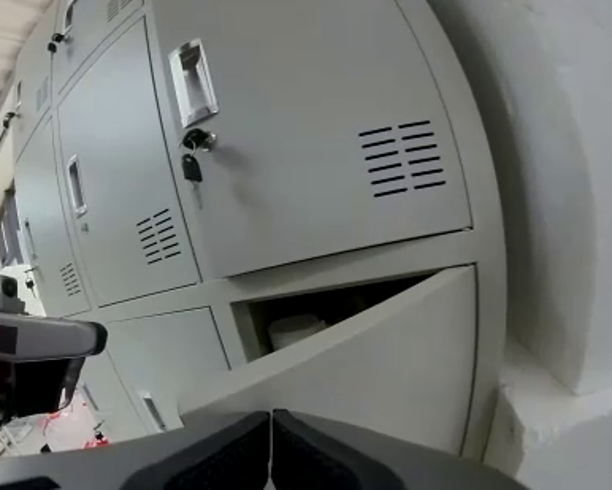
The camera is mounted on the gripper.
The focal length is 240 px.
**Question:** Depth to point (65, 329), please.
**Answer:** Roughly 11 centimeters.

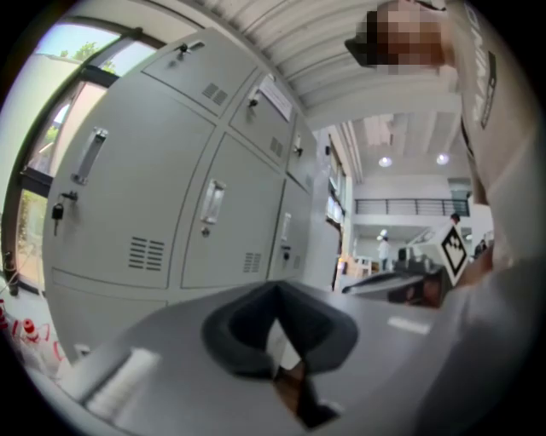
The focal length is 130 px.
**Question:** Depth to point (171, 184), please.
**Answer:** Roughly 22 centimeters.

